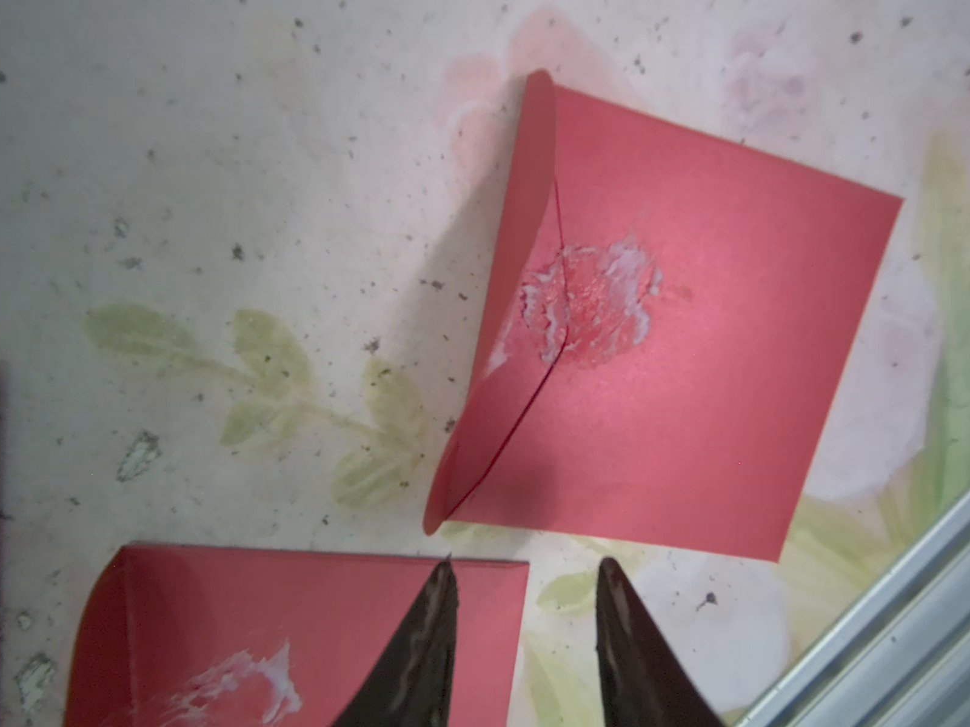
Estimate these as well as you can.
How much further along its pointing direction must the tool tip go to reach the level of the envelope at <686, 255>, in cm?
4.8

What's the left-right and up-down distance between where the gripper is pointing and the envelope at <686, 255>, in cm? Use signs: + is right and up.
4.4, 6.0

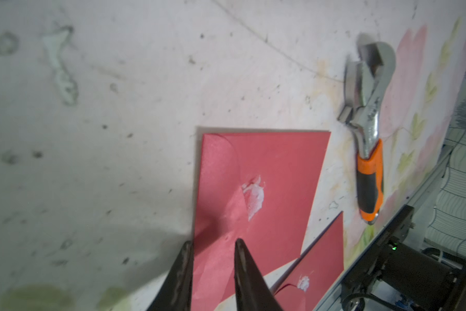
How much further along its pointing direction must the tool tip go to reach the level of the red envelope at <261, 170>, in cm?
2.9

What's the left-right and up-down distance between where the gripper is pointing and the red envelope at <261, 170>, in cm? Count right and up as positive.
2.9, 3.0

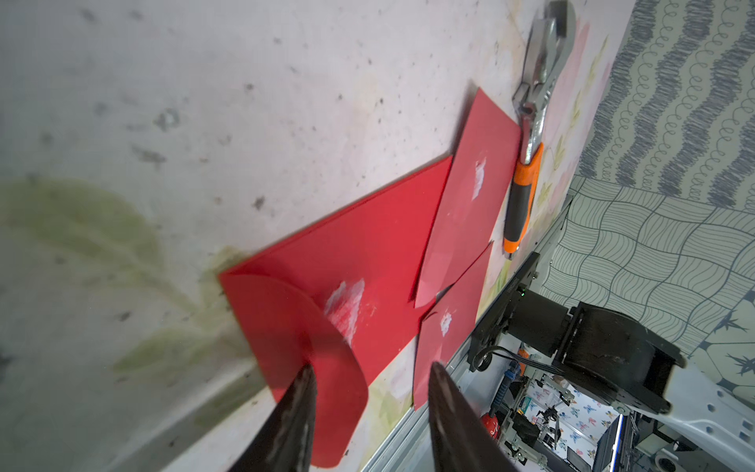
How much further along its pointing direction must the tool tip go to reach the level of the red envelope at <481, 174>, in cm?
9.9

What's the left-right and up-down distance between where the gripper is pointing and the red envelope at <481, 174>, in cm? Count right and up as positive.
6.8, 4.2

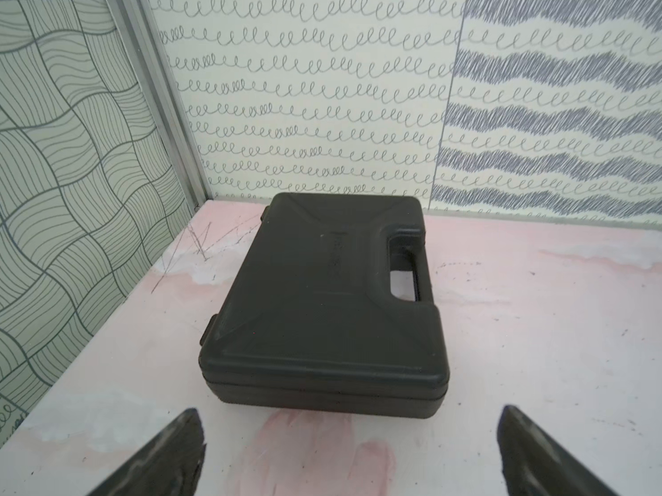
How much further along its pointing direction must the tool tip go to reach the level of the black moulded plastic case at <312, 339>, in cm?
11.3

